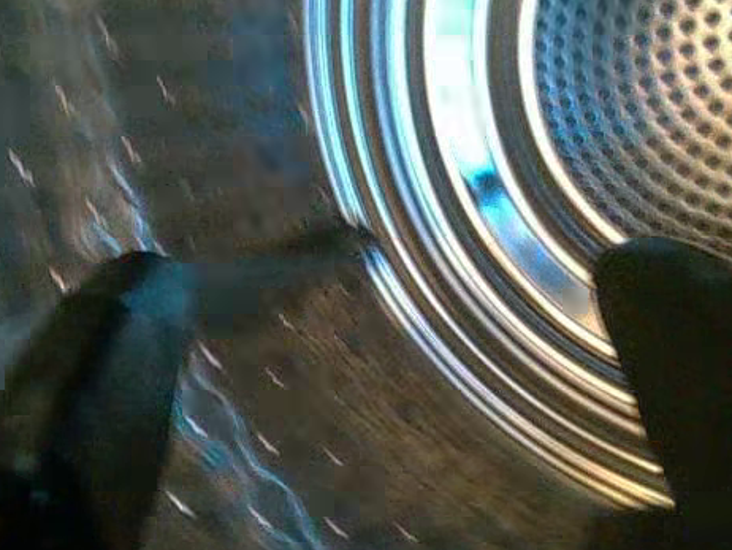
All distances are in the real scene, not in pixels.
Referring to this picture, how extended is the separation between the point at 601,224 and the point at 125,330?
16.13 inches

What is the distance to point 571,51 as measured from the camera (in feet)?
1.403

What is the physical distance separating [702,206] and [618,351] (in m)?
0.362

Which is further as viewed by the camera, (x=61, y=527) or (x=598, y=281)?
(x=598, y=281)

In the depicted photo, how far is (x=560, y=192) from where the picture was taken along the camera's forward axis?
448 millimetres

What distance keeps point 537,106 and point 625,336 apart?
0.376m

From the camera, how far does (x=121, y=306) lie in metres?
0.075

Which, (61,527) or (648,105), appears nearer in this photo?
(61,527)

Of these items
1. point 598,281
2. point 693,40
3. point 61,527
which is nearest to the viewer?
point 61,527

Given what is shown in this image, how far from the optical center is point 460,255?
1.516 feet

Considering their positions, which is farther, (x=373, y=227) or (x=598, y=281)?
(x=373, y=227)

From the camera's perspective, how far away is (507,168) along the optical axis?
18.02 inches

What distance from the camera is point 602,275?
4.06 inches

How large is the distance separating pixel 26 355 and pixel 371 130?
1.343 ft

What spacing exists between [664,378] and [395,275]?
1.235 feet

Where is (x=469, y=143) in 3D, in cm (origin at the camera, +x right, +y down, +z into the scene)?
(7.2, -9.2, 45.9)

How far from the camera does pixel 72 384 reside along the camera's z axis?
0.206 ft

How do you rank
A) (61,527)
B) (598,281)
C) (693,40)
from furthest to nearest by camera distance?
(693,40) → (598,281) → (61,527)

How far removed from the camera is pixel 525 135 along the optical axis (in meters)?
0.450

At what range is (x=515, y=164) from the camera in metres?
0.456

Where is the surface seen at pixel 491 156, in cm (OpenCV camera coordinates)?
(8.8, -8.3, 45.8)

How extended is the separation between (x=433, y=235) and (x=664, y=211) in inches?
5.91

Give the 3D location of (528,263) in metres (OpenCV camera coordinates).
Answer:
(0.113, -0.007, 0.454)
